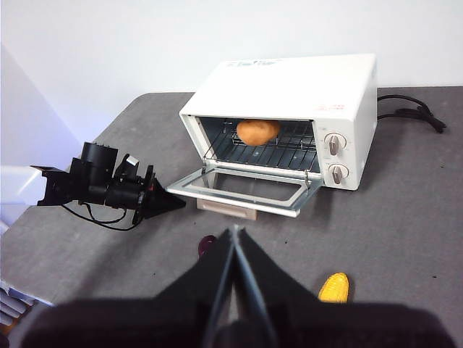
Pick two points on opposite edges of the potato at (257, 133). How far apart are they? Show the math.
Real size ≈ 8.6 cm
Endpoints: (236, 133), (278, 133)
Size in the image = 278 − 236 = 42 px
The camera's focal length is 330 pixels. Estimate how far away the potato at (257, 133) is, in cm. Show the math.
Depth = focal length × real size / size in the image = 330 × 8.6 / 42 = 67.6 cm
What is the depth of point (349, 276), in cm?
55.4
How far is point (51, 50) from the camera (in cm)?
124.5
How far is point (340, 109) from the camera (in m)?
0.540
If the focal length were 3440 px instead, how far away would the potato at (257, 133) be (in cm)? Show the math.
Depth = focal length × real size / size in the image = 3440 × 8.6 / 42 = 704.4 cm
